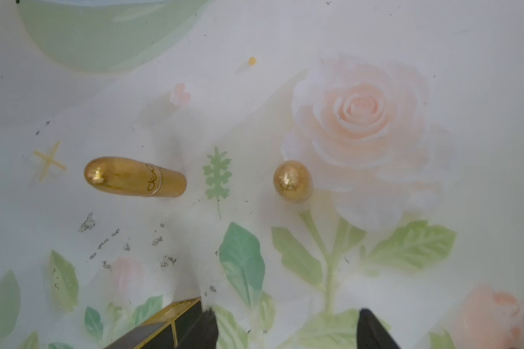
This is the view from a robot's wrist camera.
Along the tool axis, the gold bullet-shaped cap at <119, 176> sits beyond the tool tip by 5.4 centimeters.
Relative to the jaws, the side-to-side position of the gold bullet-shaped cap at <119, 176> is 8.6 centimeters to the left.
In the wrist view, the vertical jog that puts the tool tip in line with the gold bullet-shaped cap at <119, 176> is 2.8 centimeters up.
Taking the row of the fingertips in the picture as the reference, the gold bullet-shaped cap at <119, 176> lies above it.
